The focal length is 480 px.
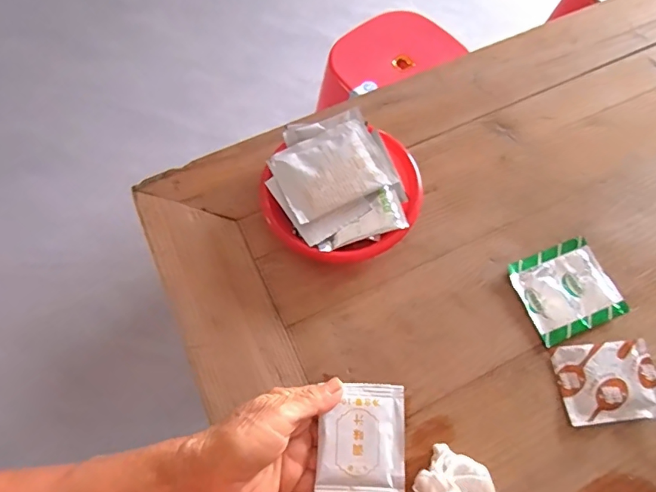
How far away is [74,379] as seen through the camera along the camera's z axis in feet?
4.106

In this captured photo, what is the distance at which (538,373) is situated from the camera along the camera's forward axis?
15.04 inches

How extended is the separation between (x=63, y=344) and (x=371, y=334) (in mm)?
1158

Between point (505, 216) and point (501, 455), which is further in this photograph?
point (505, 216)

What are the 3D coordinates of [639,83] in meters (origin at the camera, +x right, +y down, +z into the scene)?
(0.329, -0.171, 0.504)

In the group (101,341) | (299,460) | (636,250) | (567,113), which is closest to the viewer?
(299,460)

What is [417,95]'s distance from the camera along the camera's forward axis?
0.505 m

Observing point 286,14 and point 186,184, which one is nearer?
point 186,184

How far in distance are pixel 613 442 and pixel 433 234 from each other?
0.693 feet

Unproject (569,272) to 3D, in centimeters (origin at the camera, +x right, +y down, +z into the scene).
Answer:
(20.9, 2.3, 41.3)

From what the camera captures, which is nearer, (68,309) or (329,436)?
(329,436)

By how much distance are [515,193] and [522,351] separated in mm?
151

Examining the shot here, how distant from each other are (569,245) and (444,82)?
21.5 centimetres

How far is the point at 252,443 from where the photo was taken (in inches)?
11.85

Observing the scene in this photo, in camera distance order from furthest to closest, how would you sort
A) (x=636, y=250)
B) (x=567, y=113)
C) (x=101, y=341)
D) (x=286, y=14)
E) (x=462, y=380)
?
(x=286, y=14)
(x=101, y=341)
(x=567, y=113)
(x=636, y=250)
(x=462, y=380)

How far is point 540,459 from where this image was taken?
35.5 cm

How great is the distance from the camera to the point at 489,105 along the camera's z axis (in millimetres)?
498

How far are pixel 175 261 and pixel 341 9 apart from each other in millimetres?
1584

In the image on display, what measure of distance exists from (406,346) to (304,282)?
103mm

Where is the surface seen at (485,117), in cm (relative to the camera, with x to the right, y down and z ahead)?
(16.2, -13.2, 49.2)

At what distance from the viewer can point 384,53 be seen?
1025mm

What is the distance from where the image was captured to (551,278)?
411 millimetres

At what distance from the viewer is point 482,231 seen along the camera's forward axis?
17.15 inches
